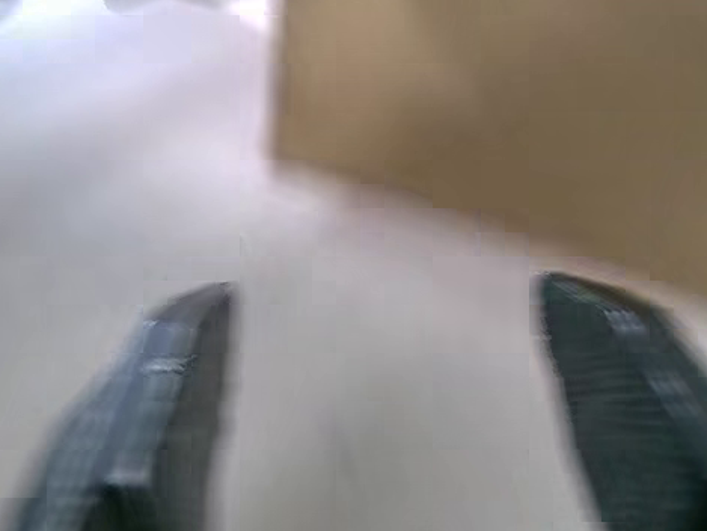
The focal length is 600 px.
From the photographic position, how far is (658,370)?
0.232ft

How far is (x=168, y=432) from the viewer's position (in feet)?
0.212

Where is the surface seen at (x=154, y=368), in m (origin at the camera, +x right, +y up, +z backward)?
(-0.023, -0.012, -0.070)

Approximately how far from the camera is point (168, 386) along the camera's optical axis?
67mm

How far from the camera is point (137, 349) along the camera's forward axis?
2.92 inches

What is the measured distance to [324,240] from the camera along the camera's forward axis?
0.961 ft

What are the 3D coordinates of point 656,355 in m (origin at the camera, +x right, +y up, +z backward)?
(0.036, -0.011, -0.073)

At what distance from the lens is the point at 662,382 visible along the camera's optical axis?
6.9 cm

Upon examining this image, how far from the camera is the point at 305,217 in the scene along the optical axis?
30.5cm

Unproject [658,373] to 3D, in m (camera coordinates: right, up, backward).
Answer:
(0.035, -0.012, -0.071)

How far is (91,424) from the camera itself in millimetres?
64

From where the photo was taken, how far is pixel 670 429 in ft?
0.217
